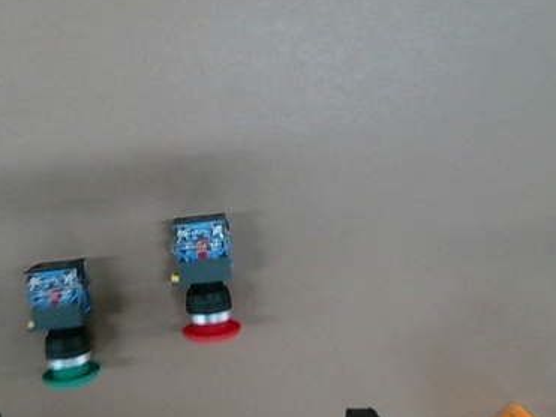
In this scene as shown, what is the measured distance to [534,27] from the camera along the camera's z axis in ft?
1.250

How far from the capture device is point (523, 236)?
1.328 ft

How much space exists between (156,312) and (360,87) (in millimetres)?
201

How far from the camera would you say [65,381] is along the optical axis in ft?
1.175

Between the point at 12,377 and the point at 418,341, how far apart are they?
0.284 metres

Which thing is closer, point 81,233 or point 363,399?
point 81,233

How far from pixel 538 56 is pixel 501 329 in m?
0.182

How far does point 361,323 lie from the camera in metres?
0.406

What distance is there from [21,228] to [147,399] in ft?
0.486

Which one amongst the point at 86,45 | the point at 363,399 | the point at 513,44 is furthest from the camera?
the point at 363,399

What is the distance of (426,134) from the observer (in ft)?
1.269

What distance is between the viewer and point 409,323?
40.8cm

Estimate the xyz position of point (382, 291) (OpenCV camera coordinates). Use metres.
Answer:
(0.070, 0.056, 0.403)

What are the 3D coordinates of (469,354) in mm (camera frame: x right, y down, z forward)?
(131, 101, 416)

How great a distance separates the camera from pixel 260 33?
1.201ft

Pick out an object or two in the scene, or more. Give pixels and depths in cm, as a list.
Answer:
- squarer dark base block [203,243]: 35.9 cm

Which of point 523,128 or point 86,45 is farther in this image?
point 523,128

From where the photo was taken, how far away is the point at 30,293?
0.353 meters
